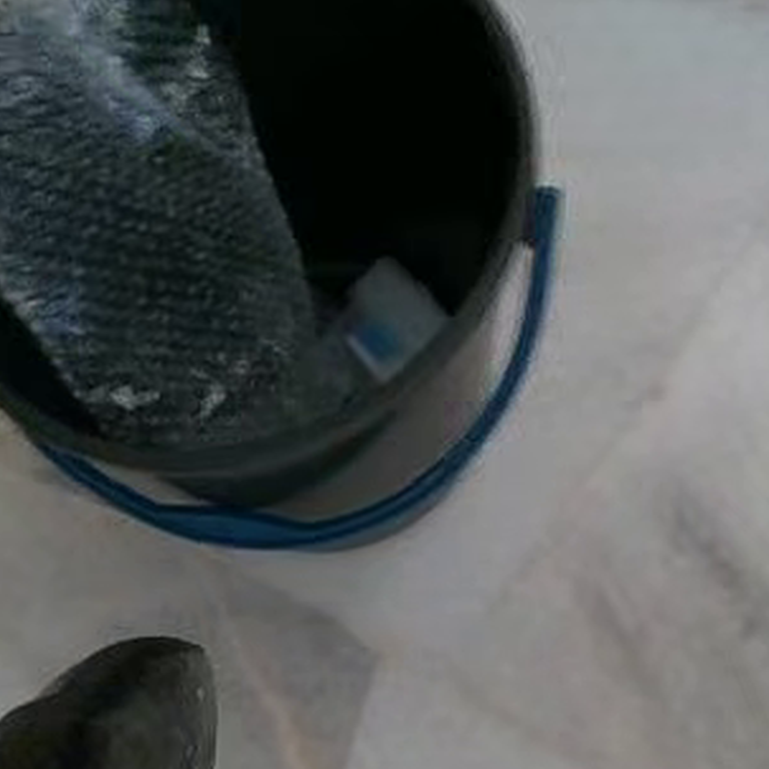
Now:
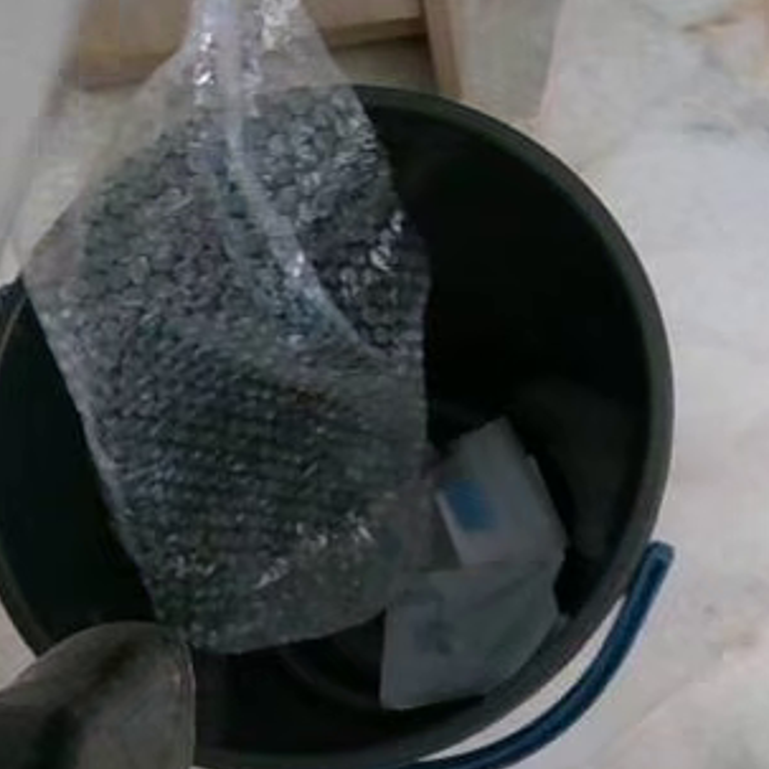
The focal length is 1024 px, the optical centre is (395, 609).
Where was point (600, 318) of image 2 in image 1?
[446, 53]
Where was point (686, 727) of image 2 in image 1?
[624, 479]
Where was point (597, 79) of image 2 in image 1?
out of view
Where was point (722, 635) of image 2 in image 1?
[633, 393]
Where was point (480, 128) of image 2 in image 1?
out of view
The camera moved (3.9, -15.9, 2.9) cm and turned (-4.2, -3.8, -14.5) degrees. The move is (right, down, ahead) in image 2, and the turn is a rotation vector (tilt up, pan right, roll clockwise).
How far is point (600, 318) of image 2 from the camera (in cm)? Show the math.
Match in image 1: (446, 53)
Lens distortion: too large to triangulate
Depth by eye ≈ 43.0 cm
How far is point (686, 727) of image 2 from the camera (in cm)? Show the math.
Match in image 1: (624, 479)
Lens distortion: small
Corrected for the turn = (624, 479) rotated by (4.2, 3.8, 14.5) degrees = (734, 472)
Parallax in y = 472 − 727 = -255 px
Pixels from centre = 472 − 609 = -137 px
Depth = (focal length × move down − pixels from centre × move ahead) ÷ parallax = (1024 × (-15.9) − (-137) × 2.9) ÷ (-255) = (-16281.6 − (-397.3)) ÷ (-255) = -15884.3 ÷ (-255) = 62.3 cm
